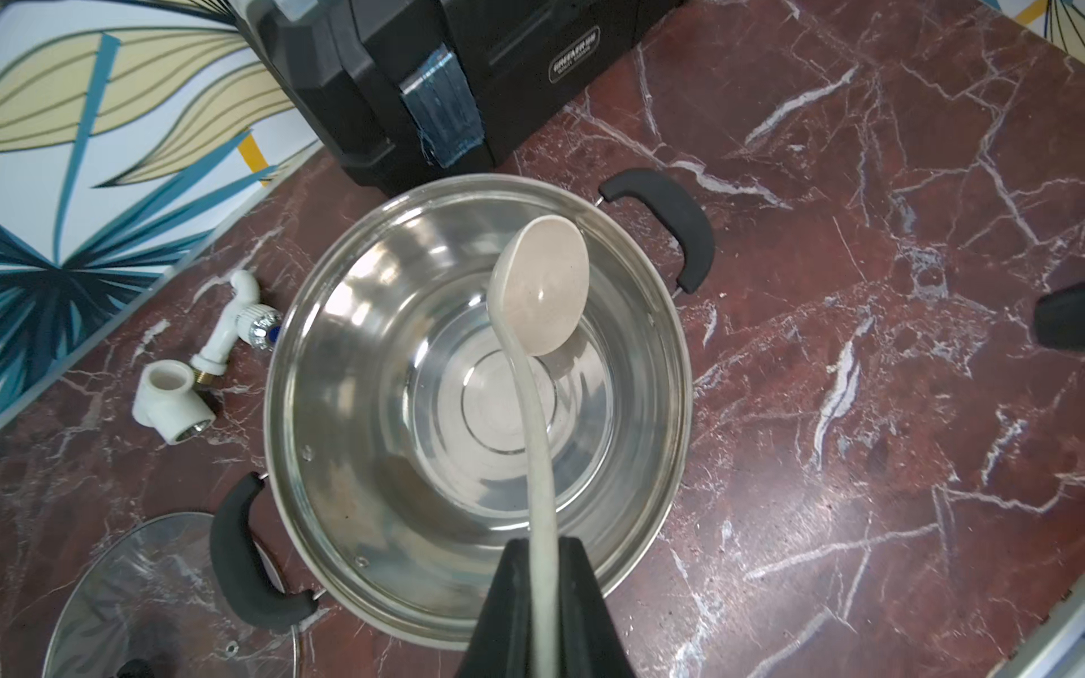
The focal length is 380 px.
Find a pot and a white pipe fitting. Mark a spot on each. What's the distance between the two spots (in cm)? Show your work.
Pot: at (393, 441), depth ≈ 30.5 cm
White pipe fitting: at (171, 408), depth ≈ 33.4 cm
Difference across the image ≈ 20.9 cm
Depth difference = 33.4 - 30.5 = 2.9 cm
Straight-line distance = √(difference across the image² + depth difference²) = √(20.9² + 2.9²) = 21.1 cm
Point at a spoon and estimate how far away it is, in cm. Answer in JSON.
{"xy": [537, 295], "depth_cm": 26.1}
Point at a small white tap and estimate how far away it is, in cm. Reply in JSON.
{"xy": [250, 321], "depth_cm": 34.7}
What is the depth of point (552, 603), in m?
0.073
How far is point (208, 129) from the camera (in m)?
0.376
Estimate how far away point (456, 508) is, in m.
0.314
